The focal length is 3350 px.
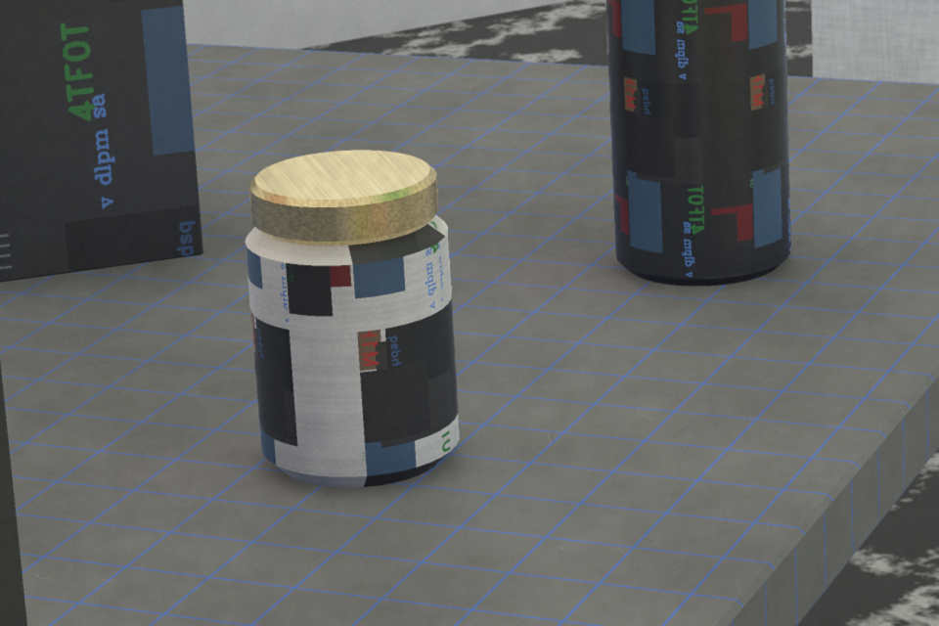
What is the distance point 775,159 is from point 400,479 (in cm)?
24.2

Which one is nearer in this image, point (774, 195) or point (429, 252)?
point (429, 252)

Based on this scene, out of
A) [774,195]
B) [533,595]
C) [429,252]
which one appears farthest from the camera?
[774,195]

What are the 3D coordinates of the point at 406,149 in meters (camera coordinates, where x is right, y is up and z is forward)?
(-0.027, 0.071, 1.443)

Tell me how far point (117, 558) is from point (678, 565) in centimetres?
17.1

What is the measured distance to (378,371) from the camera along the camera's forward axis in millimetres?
1048

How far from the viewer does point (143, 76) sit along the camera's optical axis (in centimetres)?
128.4

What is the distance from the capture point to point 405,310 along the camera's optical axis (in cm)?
104.7

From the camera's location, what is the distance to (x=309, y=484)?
3.512ft

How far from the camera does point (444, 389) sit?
3.502 feet

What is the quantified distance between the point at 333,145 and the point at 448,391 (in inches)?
15.78

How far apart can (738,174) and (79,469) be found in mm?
280

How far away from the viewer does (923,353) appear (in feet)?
3.80

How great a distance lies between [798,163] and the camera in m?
1.39

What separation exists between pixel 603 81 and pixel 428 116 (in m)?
0.09

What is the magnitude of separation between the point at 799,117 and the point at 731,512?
457 mm

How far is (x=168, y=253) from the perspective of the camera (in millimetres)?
1308

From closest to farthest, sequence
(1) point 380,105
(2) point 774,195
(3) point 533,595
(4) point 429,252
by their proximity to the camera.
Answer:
(3) point 533,595
(4) point 429,252
(2) point 774,195
(1) point 380,105

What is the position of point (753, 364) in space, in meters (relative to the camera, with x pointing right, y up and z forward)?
(0.098, -0.018, 1.157)

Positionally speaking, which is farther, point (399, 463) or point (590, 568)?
point (399, 463)

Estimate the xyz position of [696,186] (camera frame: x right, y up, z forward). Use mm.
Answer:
(83, 46, 1226)

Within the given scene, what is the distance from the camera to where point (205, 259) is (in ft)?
4.29
